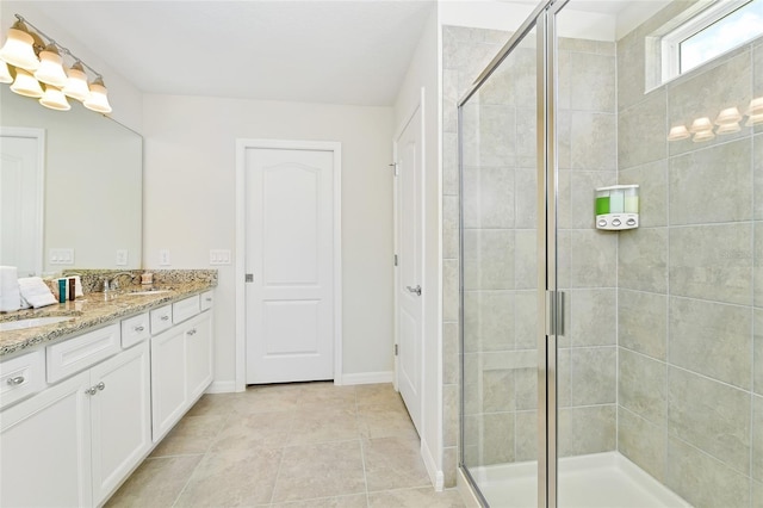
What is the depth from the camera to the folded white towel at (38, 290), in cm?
158.0
